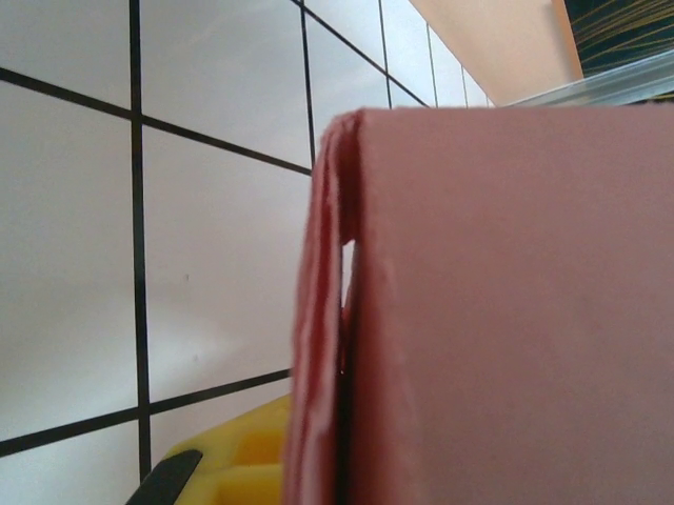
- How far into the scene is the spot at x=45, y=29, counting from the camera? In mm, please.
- 125 millimeters
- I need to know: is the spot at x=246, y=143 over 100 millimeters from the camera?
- Yes
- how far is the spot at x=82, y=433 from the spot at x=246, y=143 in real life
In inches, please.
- 5.0 inches
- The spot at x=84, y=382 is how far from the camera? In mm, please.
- 121 millimeters
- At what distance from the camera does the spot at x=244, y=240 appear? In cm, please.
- 17.9 centimeters
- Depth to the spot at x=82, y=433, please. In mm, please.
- 119 millimeters
